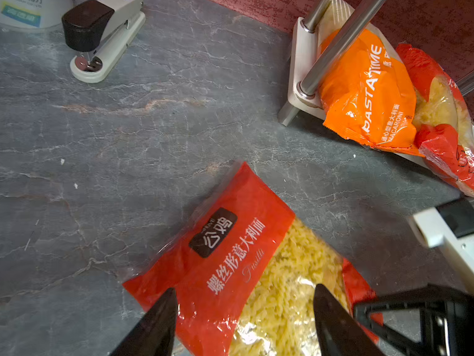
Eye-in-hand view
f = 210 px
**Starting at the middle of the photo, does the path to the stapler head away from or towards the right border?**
Away from

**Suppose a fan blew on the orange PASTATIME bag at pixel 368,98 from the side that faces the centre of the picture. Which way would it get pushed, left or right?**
Right

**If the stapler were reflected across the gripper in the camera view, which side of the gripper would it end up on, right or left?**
Right

